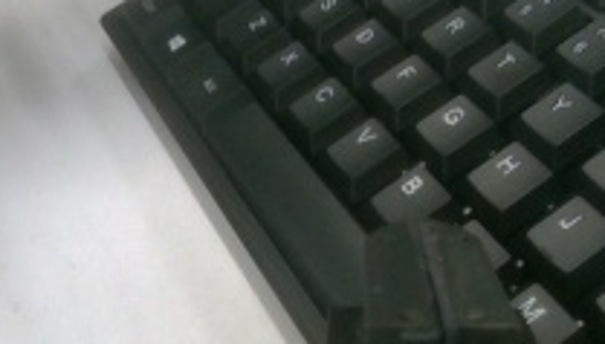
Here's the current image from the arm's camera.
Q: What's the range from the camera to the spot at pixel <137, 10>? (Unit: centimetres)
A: 20.9 cm
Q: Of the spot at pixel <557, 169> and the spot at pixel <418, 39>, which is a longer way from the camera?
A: the spot at pixel <418, 39>
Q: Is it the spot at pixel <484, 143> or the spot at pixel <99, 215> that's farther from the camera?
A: the spot at pixel <99, 215>
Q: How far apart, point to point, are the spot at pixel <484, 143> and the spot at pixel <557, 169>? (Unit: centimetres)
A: 1.7 cm
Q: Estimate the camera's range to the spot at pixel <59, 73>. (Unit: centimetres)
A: 23.0 cm
